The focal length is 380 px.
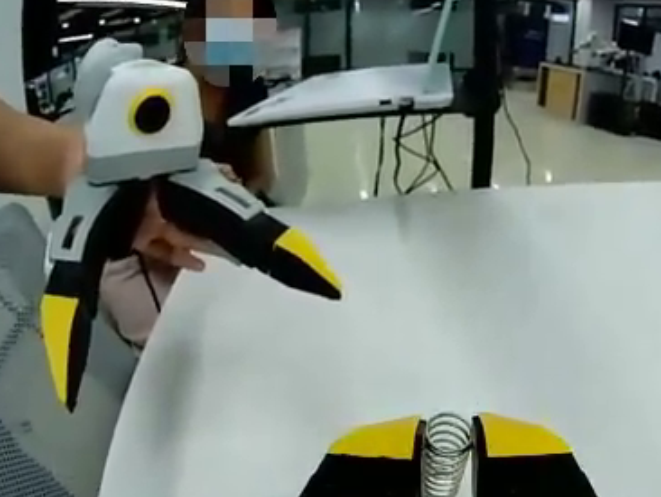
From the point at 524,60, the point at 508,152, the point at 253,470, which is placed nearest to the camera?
the point at 253,470

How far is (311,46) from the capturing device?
5.169 meters

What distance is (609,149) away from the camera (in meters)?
3.256

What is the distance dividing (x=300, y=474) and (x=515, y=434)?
0.161 m

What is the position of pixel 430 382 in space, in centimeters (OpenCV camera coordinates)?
(6.6, 9.3, 24.6)

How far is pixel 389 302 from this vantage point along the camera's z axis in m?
0.329

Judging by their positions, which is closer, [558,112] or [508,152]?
[508,152]

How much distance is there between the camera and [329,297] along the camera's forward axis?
0.717 ft

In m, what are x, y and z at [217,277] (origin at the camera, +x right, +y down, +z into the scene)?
(-0.124, 0.030, 0.402)

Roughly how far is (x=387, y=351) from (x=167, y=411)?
177 mm

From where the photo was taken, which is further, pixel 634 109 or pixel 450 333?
pixel 634 109

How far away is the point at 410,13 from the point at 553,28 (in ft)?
7.372

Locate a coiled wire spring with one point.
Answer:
(450, 449)

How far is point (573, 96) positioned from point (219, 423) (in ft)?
17.579

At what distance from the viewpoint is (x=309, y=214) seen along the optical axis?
0.507m

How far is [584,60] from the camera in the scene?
4068 mm

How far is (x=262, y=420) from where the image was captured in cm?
23.9

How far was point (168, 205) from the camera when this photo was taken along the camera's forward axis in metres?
0.235
